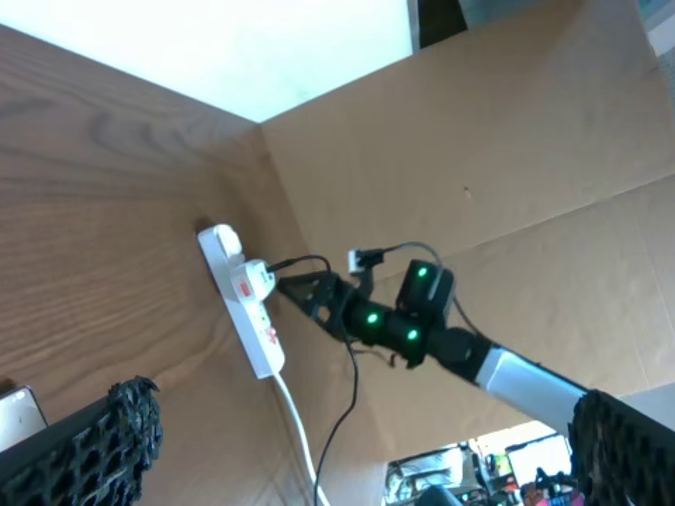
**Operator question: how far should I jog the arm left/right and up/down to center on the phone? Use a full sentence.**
To point right at the phone, I need to shift 0.214 m to the left and 0.134 m down.

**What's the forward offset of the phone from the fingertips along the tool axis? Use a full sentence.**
The forward offset of the phone from the gripper's fingertips along the gripper's axis is 0.122 m.

